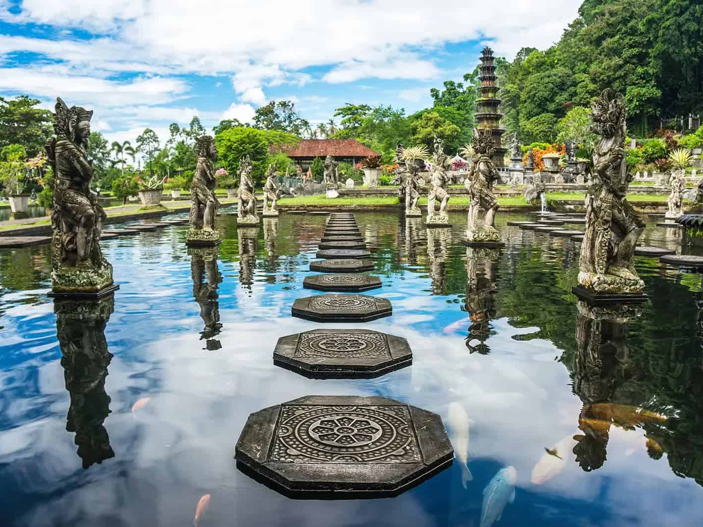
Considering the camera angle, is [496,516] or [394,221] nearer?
[496,516]

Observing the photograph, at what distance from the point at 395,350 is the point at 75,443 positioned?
275 centimetres

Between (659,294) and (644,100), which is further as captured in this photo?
(644,100)

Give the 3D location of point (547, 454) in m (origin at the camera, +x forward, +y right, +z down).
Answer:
(3.35, 1.20, 1.17)

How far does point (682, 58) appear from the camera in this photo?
47985mm

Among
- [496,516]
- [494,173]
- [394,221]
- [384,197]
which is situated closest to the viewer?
[496,516]

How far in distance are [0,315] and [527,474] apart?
21.1ft

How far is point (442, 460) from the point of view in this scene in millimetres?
3271

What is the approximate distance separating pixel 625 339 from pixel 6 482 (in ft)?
17.7

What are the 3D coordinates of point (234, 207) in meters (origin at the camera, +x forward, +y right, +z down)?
(33.07, -7.11, -3.39)

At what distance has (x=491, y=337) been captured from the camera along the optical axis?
578cm

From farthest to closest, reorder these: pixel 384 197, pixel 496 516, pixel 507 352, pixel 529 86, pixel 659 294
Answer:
pixel 529 86, pixel 384 197, pixel 659 294, pixel 507 352, pixel 496 516

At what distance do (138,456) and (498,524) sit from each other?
2.14 metres

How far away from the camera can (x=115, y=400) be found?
4150 mm

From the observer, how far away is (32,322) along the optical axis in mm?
6360

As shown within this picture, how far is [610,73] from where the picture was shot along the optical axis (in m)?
53.6

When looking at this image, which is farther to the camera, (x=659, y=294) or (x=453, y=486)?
(x=659, y=294)

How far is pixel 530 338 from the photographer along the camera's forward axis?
18.8 ft

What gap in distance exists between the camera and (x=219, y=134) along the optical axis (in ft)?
155

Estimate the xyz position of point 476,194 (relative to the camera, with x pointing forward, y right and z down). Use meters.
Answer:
(12.13, 2.78, -1.54)

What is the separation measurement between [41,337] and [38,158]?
31228mm

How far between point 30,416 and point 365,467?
249cm

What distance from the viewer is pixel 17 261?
11.1 meters
